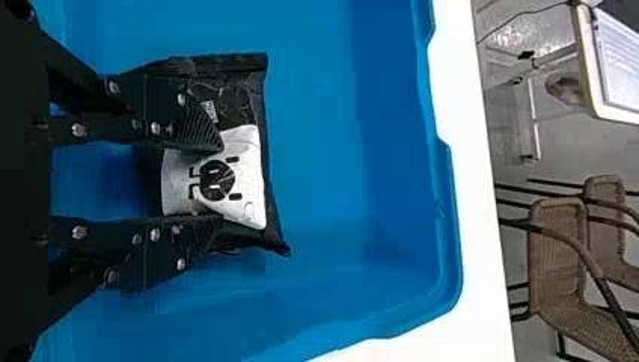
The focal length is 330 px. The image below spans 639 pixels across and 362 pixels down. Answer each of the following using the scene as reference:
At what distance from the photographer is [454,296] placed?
22.5 cm

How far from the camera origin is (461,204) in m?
0.354

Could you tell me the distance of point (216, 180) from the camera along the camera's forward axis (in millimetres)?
171

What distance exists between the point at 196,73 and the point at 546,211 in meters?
1.215

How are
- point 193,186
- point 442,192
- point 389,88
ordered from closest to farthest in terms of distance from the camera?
point 193,186 < point 442,192 < point 389,88

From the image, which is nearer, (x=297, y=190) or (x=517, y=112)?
(x=297, y=190)

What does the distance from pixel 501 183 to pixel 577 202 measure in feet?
1.708

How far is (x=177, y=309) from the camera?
0.199 metres

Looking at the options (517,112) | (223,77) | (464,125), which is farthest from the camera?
(517,112)

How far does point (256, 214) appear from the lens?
0.581 ft

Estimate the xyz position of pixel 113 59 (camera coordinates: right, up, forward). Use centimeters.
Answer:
(-12.3, 7.0, 18.9)

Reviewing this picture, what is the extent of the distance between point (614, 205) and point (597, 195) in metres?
0.062

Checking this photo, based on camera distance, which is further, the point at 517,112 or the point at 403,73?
the point at 517,112

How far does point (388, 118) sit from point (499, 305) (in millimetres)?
261

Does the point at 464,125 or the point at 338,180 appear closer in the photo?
the point at 338,180

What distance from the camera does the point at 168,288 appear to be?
19.9cm

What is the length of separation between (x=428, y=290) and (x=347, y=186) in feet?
0.331

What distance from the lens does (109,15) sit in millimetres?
191

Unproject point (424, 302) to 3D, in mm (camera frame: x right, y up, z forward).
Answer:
(67, -82, 217)

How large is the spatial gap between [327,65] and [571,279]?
1.338 m

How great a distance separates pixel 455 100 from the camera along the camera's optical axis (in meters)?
0.369

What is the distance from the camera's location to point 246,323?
0.187 meters

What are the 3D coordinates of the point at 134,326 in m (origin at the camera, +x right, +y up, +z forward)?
(-0.104, -0.081, 0.179)
